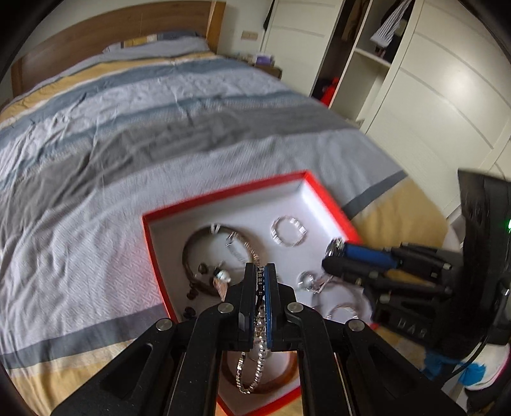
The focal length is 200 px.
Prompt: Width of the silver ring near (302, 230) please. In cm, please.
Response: 4.1 centimetres

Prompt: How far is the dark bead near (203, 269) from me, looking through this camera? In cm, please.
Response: 17.5 centimetres

